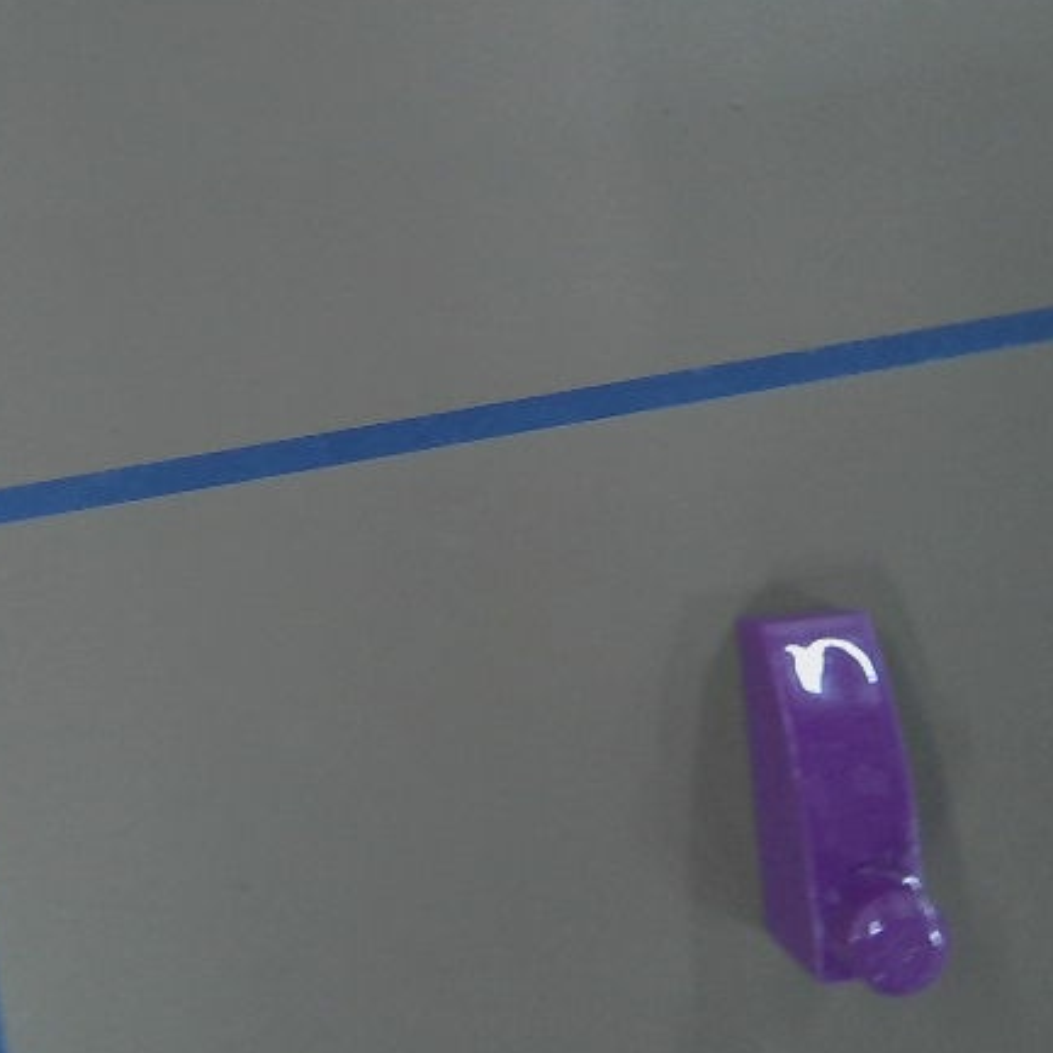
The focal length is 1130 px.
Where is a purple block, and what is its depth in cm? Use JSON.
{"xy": [847, 905], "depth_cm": 29.2}
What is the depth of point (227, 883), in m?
0.325
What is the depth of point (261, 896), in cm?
32.5
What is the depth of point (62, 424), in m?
0.323
